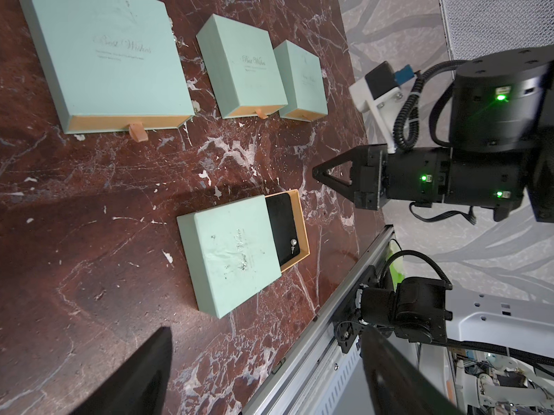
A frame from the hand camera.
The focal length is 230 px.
Q: If I'm looking through this camera, how far away is the surface at [314, 344]?
A: 0.364 m
Q: How far back from the lens is the surface at [146, 34]?
A: 0.181 m
Q: If you measured from the camera, would the surface at [413, 110] or the surface at [25, 154] be closer?
A: the surface at [25, 154]
Q: What is the distance between the camera and the surface at [258, 224]?
A: 0.255 m
Q: Compute the norm of the vector from the surface at [258, 224] to the surface at [146, 34].
A: 0.185 m
